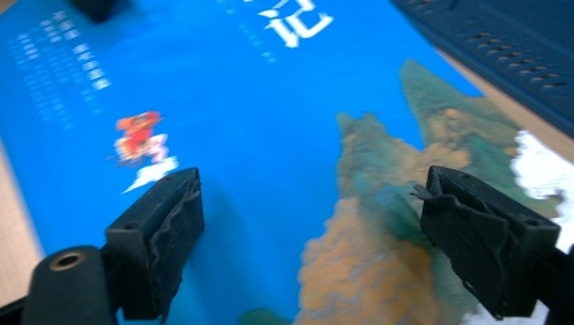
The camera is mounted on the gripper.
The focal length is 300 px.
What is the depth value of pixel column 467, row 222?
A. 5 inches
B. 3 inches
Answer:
B. 3 inches
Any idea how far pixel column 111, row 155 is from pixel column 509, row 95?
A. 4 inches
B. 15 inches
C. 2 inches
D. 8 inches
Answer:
D. 8 inches
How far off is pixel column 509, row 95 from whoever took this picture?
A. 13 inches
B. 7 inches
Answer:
B. 7 inches
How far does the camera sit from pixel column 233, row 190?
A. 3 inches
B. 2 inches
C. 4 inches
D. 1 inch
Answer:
C. 4 inches
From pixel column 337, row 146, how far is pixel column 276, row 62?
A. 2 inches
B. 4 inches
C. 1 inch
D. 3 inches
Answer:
A. 2 inches
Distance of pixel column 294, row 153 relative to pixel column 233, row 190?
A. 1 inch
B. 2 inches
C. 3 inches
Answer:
A. 1 inch
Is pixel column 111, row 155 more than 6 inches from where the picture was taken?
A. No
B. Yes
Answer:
A. No
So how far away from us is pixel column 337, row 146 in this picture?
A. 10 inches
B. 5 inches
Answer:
B. 5 inches
